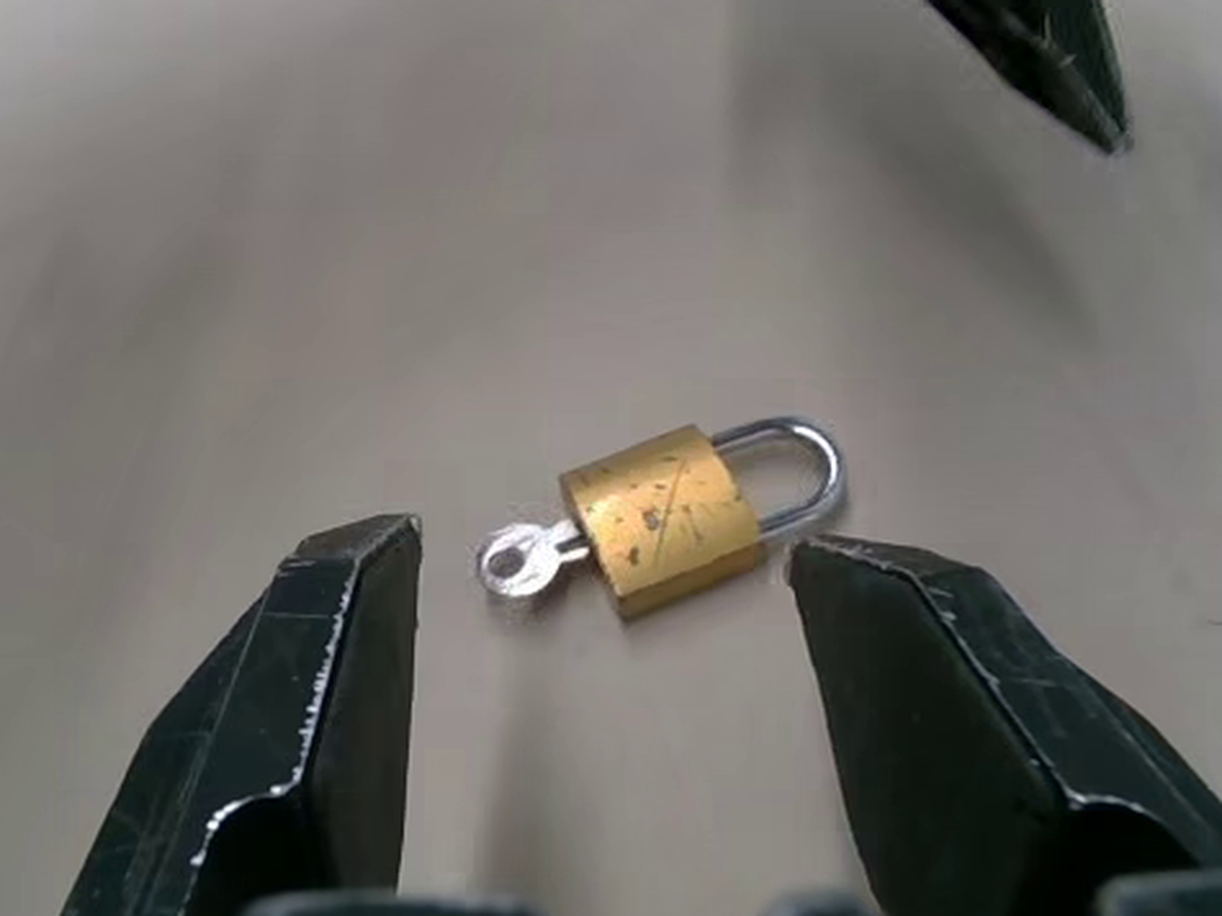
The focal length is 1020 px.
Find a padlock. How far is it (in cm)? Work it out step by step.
Pixel: (665, 521)
Endpoints: (489, 588), (836, 451)
Span in the image = √((836 - 489)² + (588 - 451)²) = 373 px
Actual span ≈ 5.6 cm
Depth = focal length × actual span / span in the image = 1020 × 5.6 / 373 = 15.3 cm
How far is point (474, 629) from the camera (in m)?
0.144
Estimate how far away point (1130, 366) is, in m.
0.155
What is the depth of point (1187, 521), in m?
0.141
